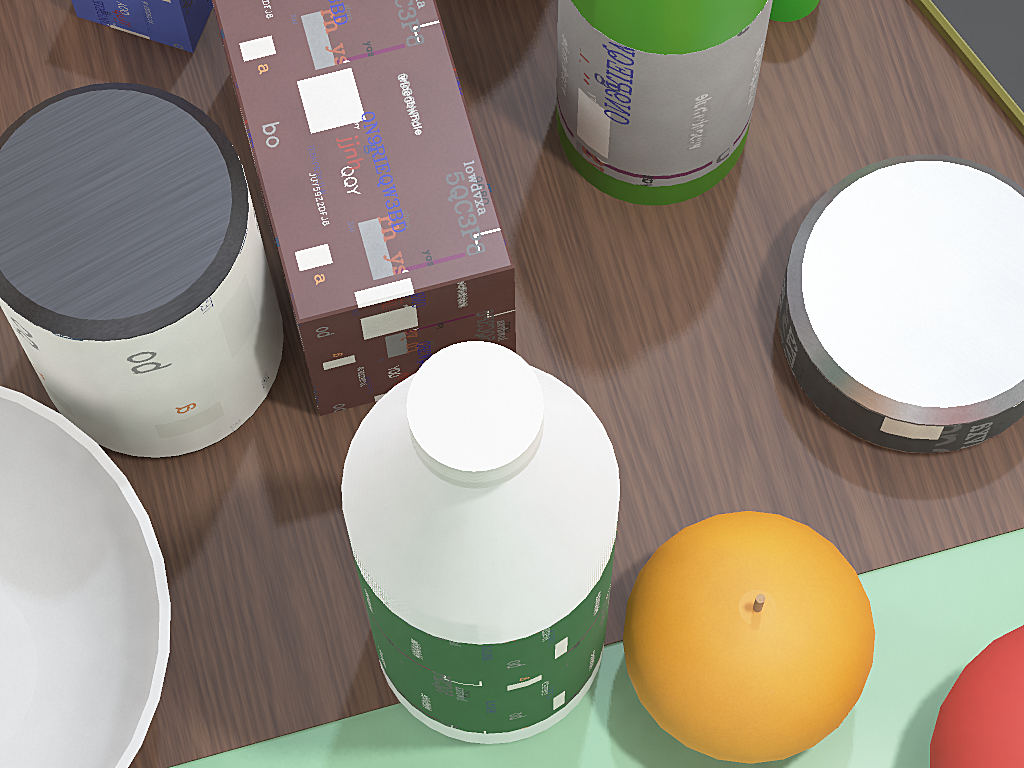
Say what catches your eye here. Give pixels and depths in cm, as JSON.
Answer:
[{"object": "box", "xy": [369, 187], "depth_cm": 72.4}, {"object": "can", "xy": [136, 269], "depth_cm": 68.5}]

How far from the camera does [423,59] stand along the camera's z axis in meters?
0.737

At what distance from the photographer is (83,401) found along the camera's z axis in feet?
2.423

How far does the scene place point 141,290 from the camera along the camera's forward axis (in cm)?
68.3

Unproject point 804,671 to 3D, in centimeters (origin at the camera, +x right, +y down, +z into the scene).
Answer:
(7.8, 7.7, 70.0)

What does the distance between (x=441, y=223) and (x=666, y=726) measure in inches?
5.96

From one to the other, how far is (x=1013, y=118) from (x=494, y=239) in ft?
0.626

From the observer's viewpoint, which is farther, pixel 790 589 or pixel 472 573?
pixel 790 589

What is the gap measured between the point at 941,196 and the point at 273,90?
19.8cm

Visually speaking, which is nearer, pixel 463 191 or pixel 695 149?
pixel 463 191

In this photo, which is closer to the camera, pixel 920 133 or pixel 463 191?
pixel 463 191

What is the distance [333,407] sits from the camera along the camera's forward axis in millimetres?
782

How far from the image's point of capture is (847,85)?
821mm

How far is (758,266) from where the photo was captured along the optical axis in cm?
80.2

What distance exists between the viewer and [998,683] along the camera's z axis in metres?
0.695

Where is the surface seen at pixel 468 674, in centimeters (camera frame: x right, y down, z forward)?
(-1.1, 7.4, 67.1)

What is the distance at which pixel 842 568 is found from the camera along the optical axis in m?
0.716

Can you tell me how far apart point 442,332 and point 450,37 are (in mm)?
124
